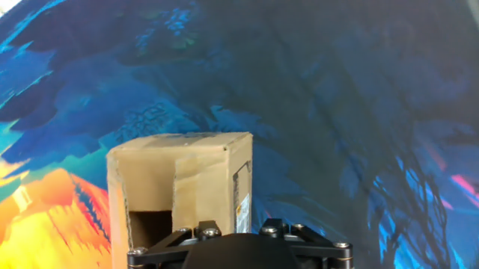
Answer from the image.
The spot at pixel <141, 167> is 0.15 meters above the table.
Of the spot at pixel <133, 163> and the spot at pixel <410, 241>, the spot at pixel <133, 163> is higher.
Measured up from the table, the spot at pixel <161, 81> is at 0.00 meters.
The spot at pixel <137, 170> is 0.15 meters above the table.
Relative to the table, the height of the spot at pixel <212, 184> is 0.16 meters.
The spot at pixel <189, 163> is 0.16 meters above the table.
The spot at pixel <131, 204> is 0.15 meters above the table.
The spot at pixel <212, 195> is 0.16 meters above the table.
